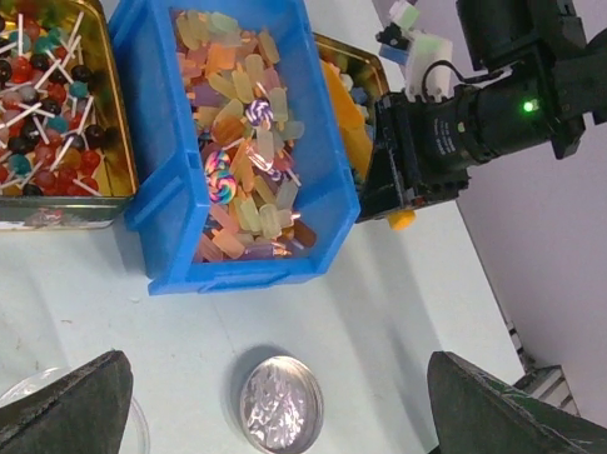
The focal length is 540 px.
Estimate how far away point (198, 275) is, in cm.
39.3
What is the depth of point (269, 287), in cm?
50.0
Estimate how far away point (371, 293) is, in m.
0.584
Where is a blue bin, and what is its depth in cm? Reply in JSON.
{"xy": [167, 213], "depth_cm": 38.2}
